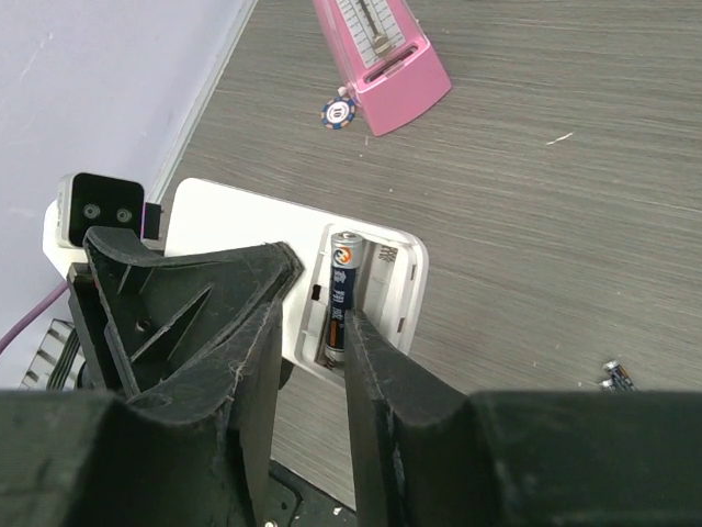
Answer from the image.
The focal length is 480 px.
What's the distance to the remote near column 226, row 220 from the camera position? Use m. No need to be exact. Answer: approximately 0.19 m
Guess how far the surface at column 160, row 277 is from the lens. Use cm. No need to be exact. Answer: approximately 20 cm
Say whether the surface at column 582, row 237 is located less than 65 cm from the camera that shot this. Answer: yes
